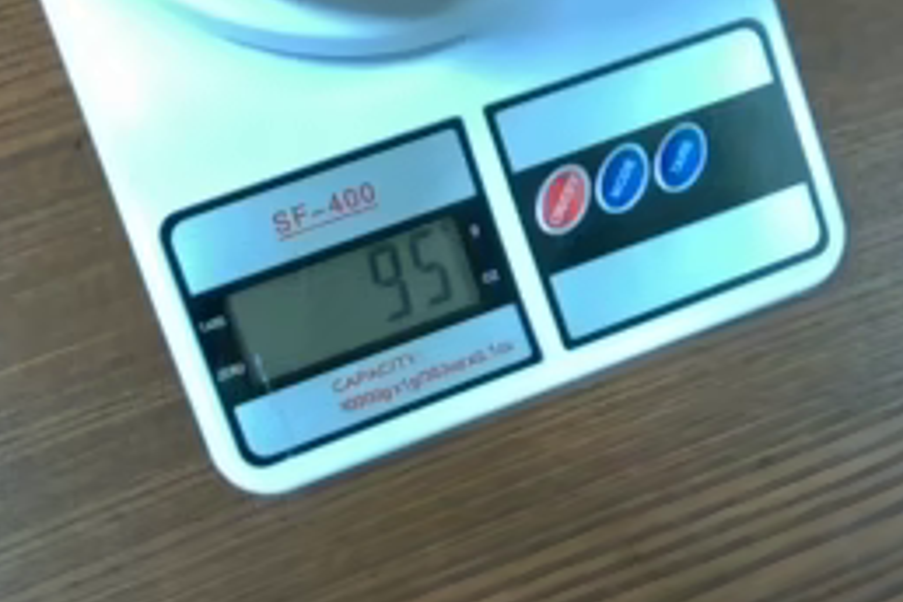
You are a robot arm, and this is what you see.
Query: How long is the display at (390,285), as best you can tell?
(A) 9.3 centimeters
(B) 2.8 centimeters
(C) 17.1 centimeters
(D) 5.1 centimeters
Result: (D) 5.1 centimeters
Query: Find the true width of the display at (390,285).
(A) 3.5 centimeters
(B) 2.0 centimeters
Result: (B) 2.0 centimeters
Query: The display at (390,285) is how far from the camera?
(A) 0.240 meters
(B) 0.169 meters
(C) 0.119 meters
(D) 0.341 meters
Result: (A) 0.240 meters
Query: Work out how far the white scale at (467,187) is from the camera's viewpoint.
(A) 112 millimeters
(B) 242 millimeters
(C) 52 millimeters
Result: (B) 242 millimeters
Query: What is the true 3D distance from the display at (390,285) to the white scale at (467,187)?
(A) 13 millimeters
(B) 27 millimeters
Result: (B) 27 millimeters
